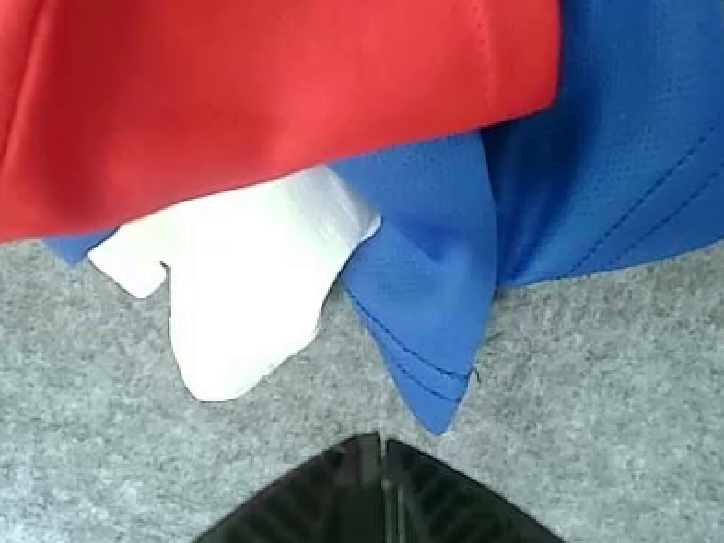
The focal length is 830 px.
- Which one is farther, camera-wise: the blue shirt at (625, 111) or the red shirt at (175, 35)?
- the blue shirt
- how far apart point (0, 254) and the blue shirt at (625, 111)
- 16.0 cm
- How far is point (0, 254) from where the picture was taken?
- 22.5 cm
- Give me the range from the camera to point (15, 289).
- 22.7 cm
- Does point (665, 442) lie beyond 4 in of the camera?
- yes
